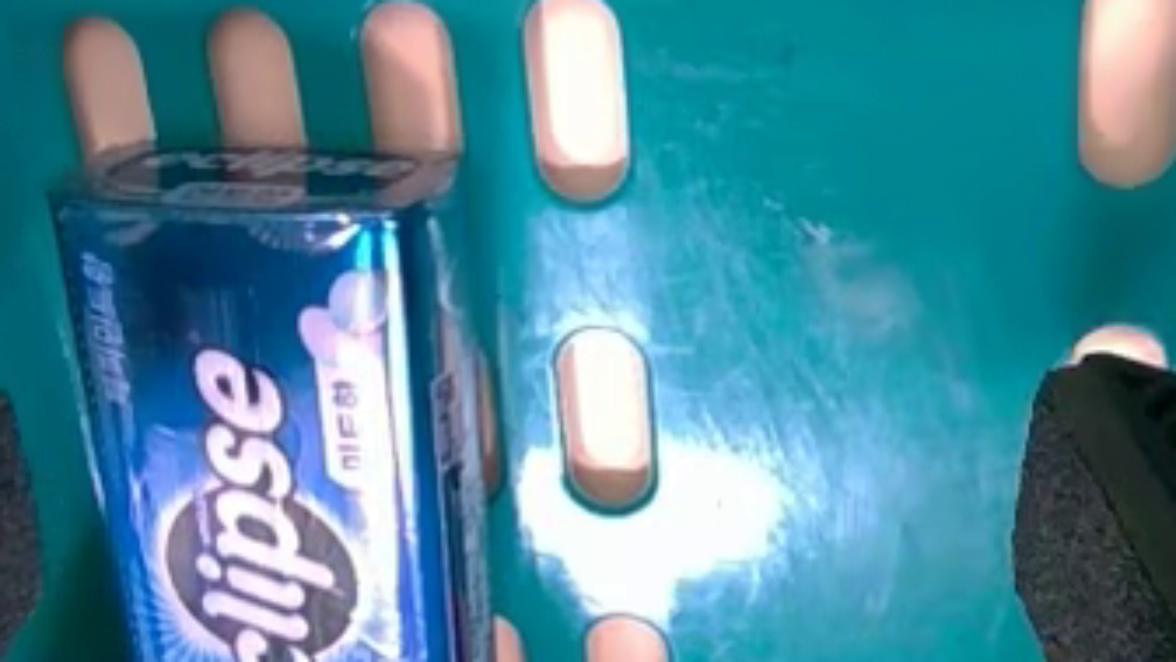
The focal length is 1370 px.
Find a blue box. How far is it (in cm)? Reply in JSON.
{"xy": [267, 320], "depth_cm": 13.3}
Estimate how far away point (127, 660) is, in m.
0.172
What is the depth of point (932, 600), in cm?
15.9
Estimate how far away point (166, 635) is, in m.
0.150
